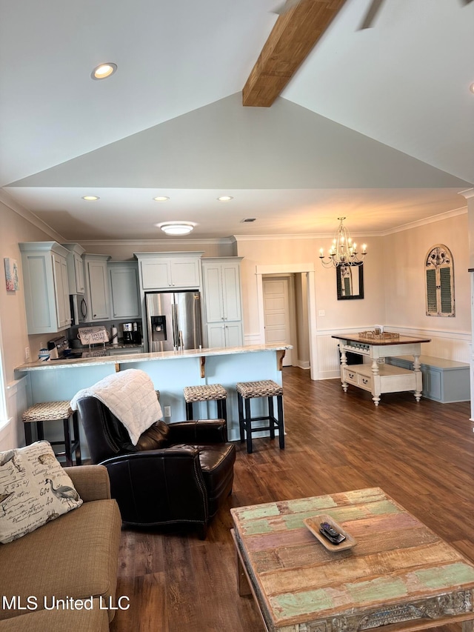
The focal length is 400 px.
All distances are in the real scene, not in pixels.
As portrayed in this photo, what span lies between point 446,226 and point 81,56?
5185 mm

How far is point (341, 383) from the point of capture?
640 centimetres

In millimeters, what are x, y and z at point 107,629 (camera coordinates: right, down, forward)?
(-459, 1105, 1408)

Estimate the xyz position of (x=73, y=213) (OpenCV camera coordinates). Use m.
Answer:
(-1.80, -1.14, 4.41)

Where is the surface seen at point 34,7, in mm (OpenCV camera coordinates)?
(-907, -1382, 1786)

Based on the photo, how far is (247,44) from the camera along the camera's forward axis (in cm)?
290

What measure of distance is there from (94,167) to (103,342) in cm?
310

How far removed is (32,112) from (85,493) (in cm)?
232

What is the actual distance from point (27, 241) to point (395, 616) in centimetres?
429

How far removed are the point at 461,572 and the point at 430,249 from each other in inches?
213

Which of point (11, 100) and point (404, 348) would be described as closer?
point (11, 100)

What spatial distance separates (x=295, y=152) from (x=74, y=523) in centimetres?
353

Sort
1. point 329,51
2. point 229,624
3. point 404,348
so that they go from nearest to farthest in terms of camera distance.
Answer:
point 229,624
point 329,51
point 404,348

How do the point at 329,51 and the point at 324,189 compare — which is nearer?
the point at 329,51

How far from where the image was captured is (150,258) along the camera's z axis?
6184mm

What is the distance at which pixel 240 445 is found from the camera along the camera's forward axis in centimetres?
412

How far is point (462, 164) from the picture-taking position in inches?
158

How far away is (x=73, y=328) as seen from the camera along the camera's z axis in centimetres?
636

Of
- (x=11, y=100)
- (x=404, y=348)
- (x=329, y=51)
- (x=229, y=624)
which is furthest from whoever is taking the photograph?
(x=404, y=348)

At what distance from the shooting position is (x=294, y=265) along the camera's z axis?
693 cm

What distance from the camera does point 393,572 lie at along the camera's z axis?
1488mm

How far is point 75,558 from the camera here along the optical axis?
163 centimetres

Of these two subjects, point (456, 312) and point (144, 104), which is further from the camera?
point (456, 312)
